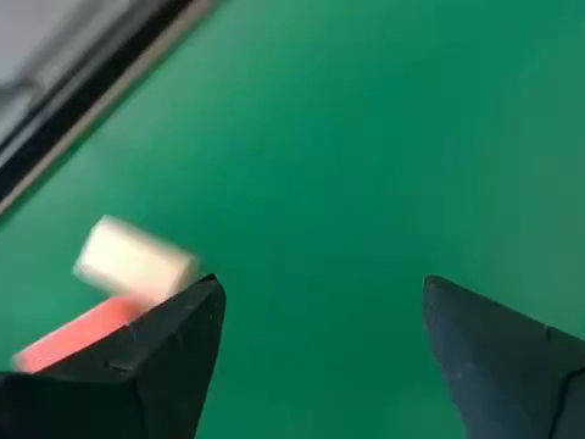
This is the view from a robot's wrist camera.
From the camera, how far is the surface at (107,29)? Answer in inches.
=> about 10.7in
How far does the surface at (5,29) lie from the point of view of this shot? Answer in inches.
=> about 11.9in
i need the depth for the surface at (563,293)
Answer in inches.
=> about 7.6in
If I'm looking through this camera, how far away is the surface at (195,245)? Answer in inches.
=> about 9.5in
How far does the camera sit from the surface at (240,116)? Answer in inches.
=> about 9.8in
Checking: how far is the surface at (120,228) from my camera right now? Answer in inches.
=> about 10.0in
